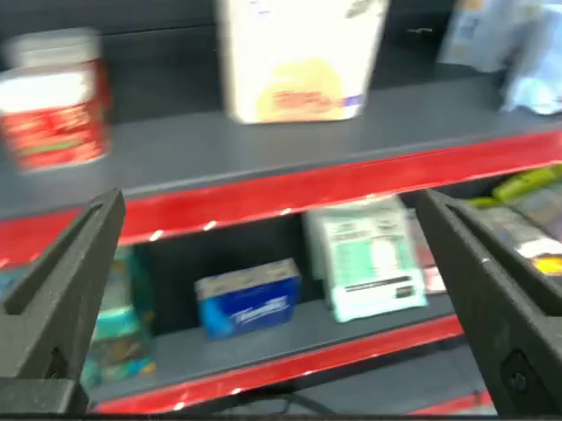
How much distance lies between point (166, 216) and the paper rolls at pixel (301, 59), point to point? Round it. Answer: about 9 inches
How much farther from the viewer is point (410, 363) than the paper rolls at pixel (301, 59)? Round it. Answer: about 27 inches
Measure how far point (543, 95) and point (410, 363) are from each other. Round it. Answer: about 33 inches
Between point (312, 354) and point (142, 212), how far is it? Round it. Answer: about 19 inches
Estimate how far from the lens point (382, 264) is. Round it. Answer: about 29 inches
